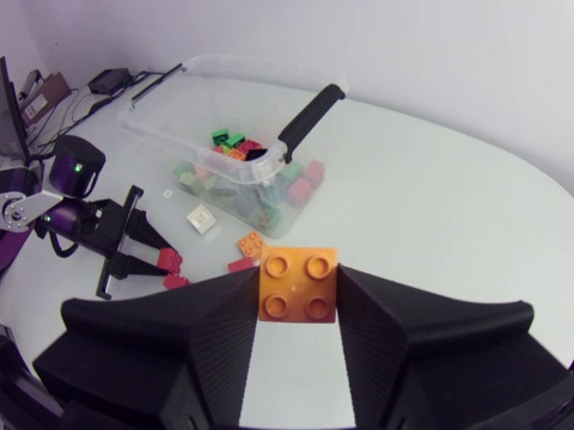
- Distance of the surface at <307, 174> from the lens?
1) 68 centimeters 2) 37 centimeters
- 2
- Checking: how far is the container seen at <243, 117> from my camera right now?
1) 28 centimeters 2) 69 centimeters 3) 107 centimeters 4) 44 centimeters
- 4
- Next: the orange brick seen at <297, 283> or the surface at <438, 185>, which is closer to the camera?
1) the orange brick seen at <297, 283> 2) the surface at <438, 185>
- 1
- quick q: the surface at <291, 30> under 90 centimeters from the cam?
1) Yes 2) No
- 1
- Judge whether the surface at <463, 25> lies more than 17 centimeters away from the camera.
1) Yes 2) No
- 1
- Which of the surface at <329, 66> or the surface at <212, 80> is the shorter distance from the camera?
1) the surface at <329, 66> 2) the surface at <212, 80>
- 2
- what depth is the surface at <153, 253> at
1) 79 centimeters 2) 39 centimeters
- 2
